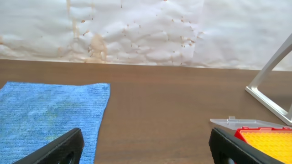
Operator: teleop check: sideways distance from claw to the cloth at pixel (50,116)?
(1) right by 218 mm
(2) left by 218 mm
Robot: (2) left by 218 mm
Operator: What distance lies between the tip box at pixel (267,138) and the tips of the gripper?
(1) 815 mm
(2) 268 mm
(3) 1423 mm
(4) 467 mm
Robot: (2) 268 mm
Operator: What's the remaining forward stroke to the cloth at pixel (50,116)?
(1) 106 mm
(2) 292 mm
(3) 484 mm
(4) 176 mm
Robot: (4) 176 mm
